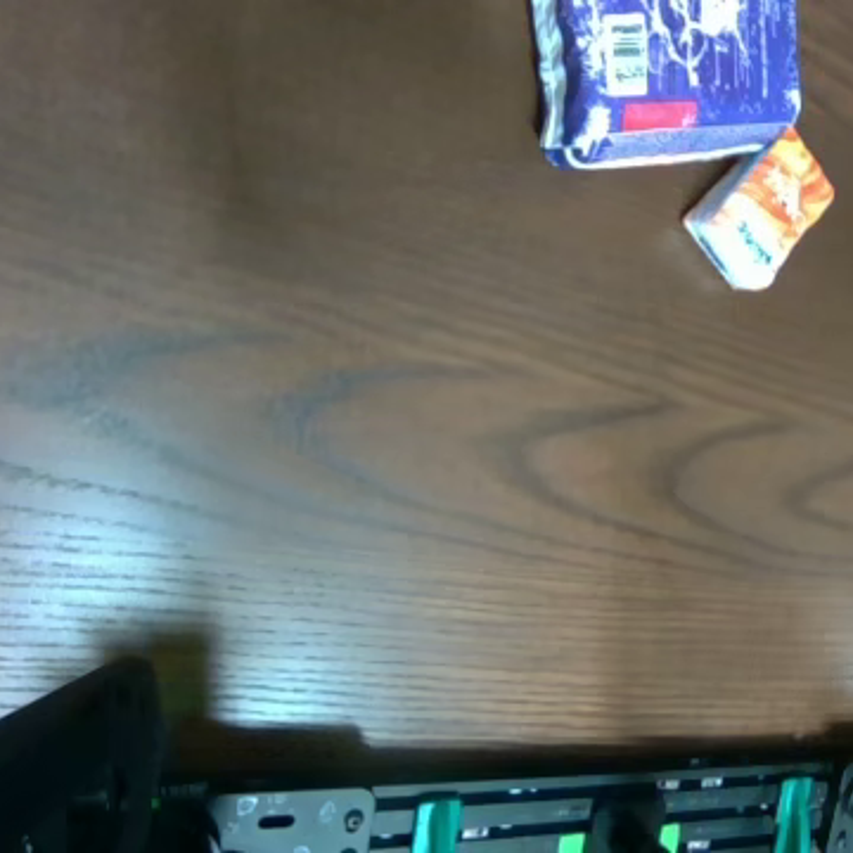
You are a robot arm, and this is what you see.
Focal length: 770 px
<question>lateral offset of the purple packet from the gripper fingers? Answer in m. Use a full sentence.</question>
<answer>The lateral offset of the purple packet from the gripper fingertips is 0.066 m right.</answer>
<question>0.46 m forward along the gripper axis — would that still leave it short of the barcode? (yes/no)</question>
<answer>No.</answer>
<question>Is the gripper to the left of the barcode in the image? (yes/no)</question>
<answer>Yes.</answer>
<question>From the fingertips, how far forward (along the gripper axis) is the purple packet? Answer in m. Use a full sentence.</question>
<answer>Projected onto the approach axis, the distance from the fingertips to the purple packet comes to 0.312 m.</answer>
<question>in my own camera frame should I move up or down so I'm pointing straight at the barcode
Use a full sentence.</question>
<answer>In the wrist camera image, pointing straight at the barcode requires the gripper to move up.</answer>
